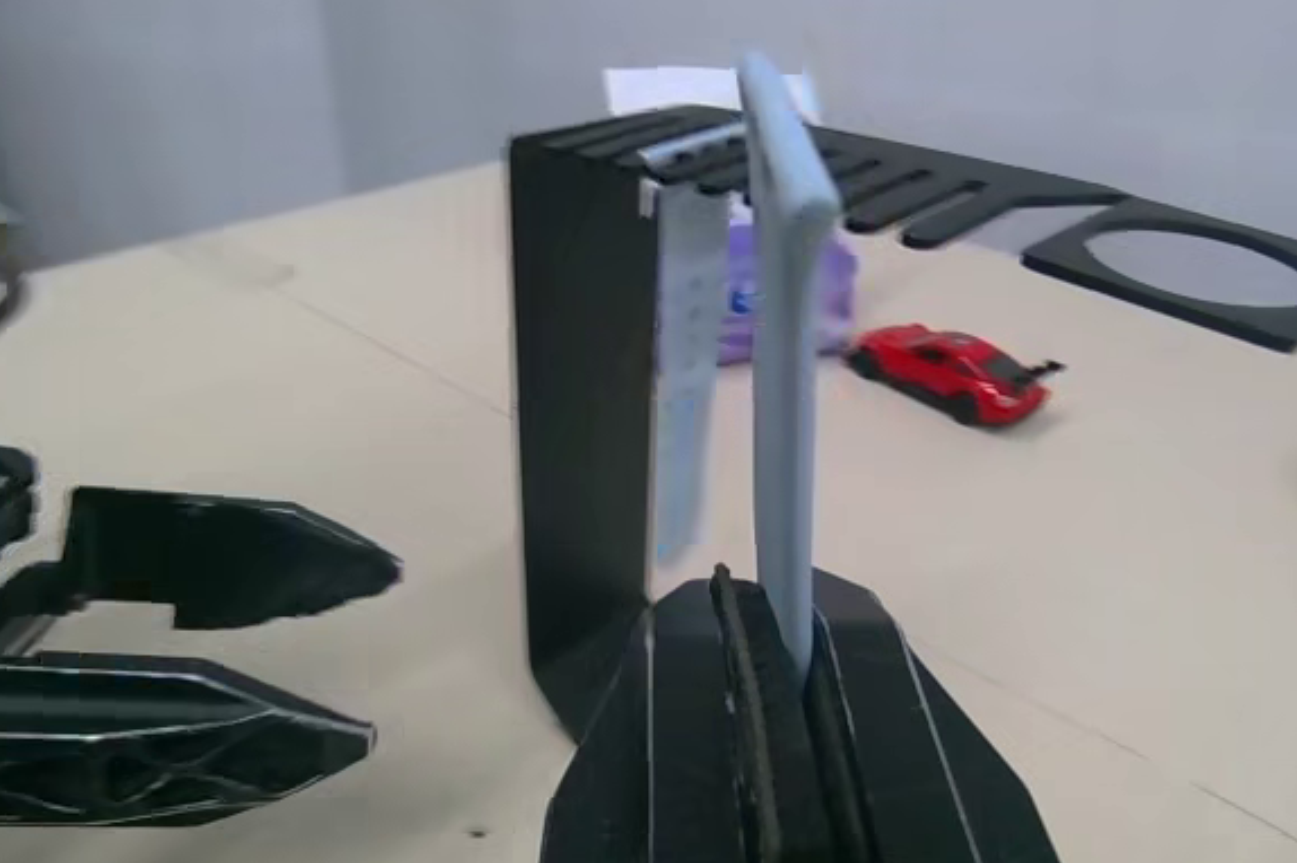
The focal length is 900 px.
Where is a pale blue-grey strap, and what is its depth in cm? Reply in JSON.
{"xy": [805, 208], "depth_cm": 5.7}
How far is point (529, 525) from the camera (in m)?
0.240
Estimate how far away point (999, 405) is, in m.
0.412
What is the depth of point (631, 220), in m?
0.172
